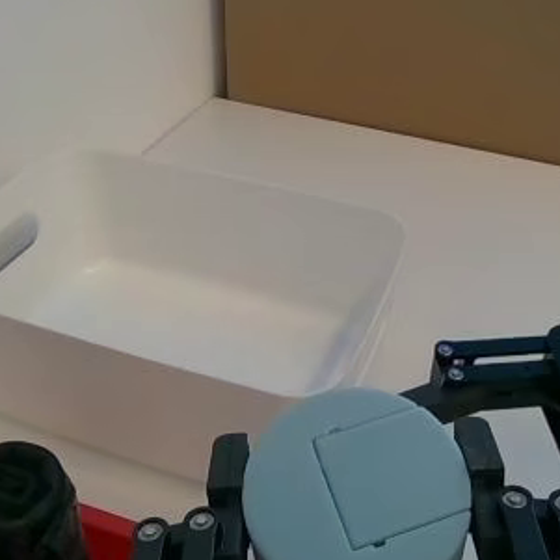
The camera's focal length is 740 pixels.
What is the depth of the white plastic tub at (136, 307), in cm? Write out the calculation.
Actual span ~ 22.1 cm
Opposite edges: (109, 451), (174, 168)
Span in the image = sqrt((174 - 109)**2 + (451 - 168)**2) = 290 px
Distance = focal length * actual span / span in the image = 740 * 22.1 / 290 = 56.4 cm
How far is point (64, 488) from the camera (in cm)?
28.8
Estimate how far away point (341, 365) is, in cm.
54.9
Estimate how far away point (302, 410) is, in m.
0.18
